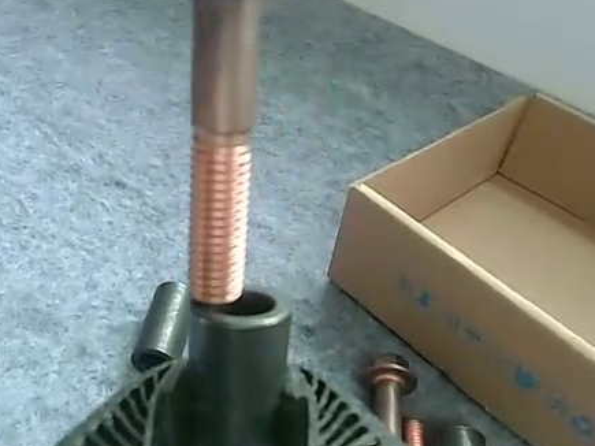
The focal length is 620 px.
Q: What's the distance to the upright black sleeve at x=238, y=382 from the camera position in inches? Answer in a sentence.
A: It's about 4.1 inches away.
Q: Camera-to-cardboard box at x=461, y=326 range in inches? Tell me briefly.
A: About 8.8 inches.
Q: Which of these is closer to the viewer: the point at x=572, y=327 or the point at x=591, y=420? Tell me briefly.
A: The point at x=591, y=420.
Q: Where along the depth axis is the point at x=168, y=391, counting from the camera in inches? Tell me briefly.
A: Roughly 4.2 inches from the viewpoint.
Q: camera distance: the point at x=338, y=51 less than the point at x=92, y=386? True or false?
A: False.
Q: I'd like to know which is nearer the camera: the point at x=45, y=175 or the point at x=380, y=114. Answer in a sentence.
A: That would be the point at x=45, y=175.
